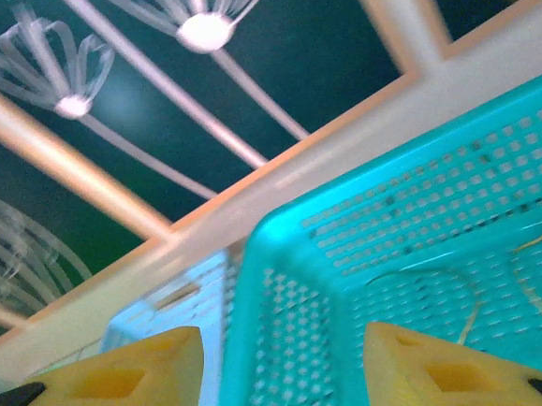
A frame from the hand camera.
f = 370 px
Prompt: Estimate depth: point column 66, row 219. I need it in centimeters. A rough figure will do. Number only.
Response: 45

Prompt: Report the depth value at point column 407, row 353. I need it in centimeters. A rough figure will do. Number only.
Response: 7

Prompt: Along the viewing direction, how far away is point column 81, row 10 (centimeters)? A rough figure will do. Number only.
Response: 30

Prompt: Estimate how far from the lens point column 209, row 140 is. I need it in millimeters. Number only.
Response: 376

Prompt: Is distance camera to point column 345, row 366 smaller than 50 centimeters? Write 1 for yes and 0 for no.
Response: 1

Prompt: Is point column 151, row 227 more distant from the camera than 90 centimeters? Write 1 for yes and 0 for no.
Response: 0

